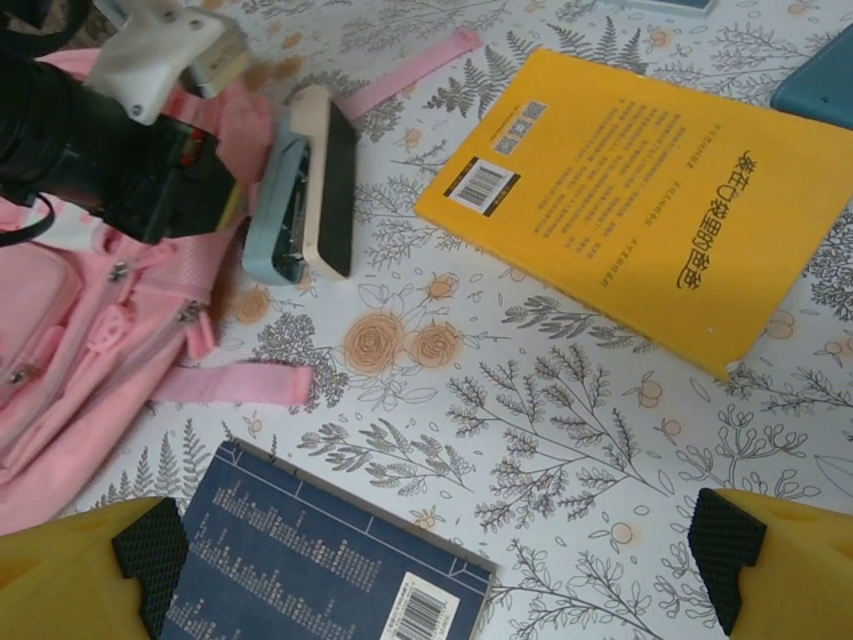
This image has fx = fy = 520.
Suppose something hits the yellow book on the side opposite the dark blue booklet. Does the yellow book move right or left in the image?
Answer:
left
If the wrist camera were aimed at the yellow book, which way should it pan to aim at the dark blue booklet, right or left?
Answer:
left
With image rows numbered from the top starting at zero, is the row number of the dark blue booklet smaller than that of the yellow book?
Answer:
no
